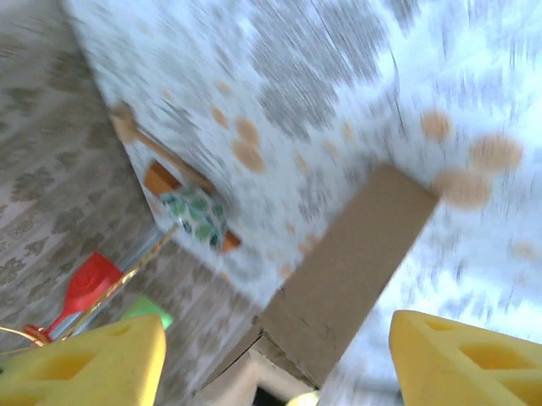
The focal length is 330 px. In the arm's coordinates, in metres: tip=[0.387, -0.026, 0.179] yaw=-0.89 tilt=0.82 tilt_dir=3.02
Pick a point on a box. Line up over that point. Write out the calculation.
Box: pixel (356, 254)
Going straight down, the gripper lands at: (471, 54)
Gap right in the picture ≈ -0.002 m
Gap up in the picture ≈ -0.103 m
Picture right, in the arm's axes = (cos(yaw), sin(yaw)) = (cos(-0.89), sin(-0.89)) = (0.629, -0.777)
Picture up, in the arm's axes = (-sin(yaw), cos(yaw)) = (0.777, 0.629)
Move = gap right × picture right + gap up × picture up = -0.002 × (0.629, -0.777) + (-0.103) × (0.777, 0.629) = (-0.081, -0.063) m
New position = tip + move = (0.387, -0.026) + (-0.081, -0.063) = (0.306, -0.089) m
Distance to move = √((-0.081)² + (-0.063)²) = 0.103 m
Lined up before moving (within 0.02 m)? 0.103 ≥ 0.02, so no
